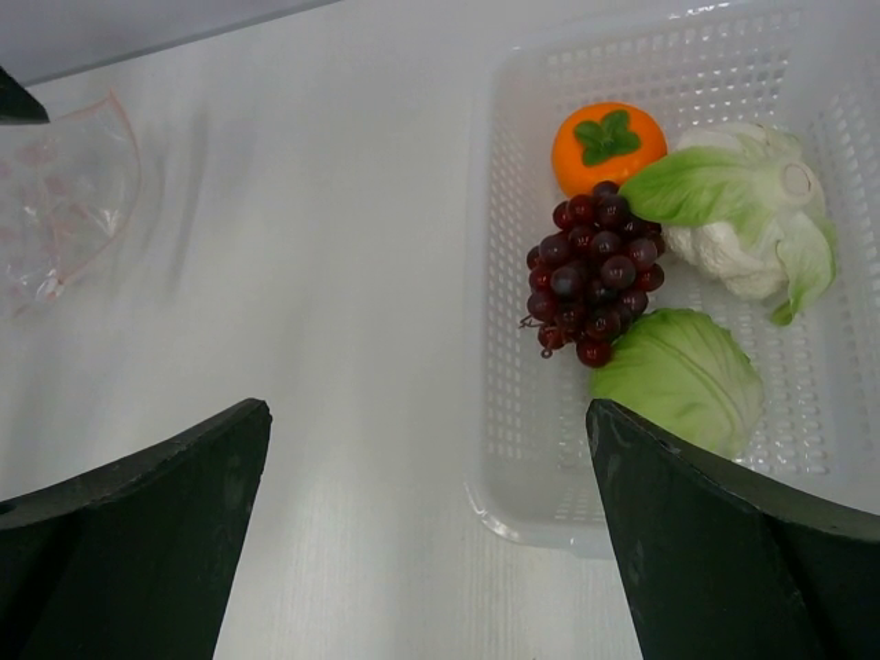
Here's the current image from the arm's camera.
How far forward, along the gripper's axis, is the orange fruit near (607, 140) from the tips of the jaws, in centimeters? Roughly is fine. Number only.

27

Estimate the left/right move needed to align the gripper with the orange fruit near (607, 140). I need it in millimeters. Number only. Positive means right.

124

